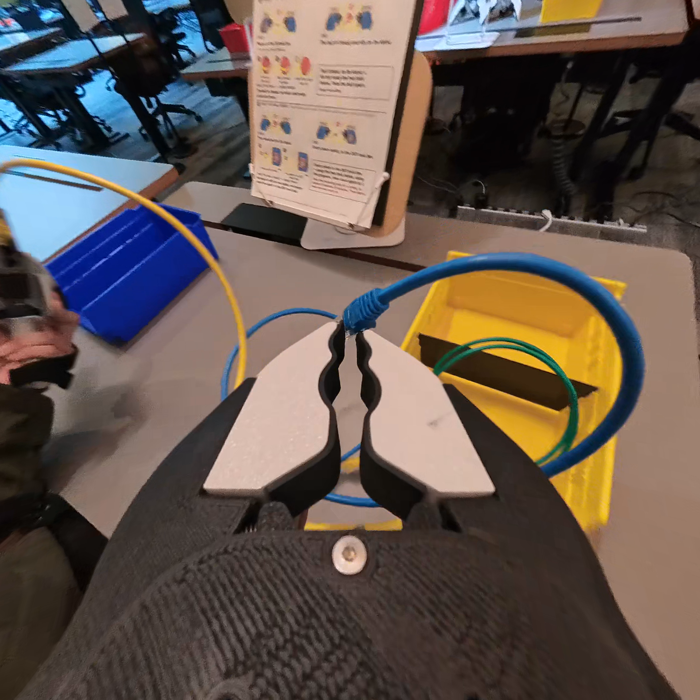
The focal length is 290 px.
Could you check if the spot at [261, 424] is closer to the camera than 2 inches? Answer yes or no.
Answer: no
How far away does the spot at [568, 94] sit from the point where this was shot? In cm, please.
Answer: 227.1 centimeters
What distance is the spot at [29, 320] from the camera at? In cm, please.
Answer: 36.7 centimeters
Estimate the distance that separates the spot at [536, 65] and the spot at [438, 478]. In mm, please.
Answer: 1760 millimeters
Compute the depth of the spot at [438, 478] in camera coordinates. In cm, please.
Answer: 6.6 centimeters
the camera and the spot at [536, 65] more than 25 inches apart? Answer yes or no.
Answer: yes
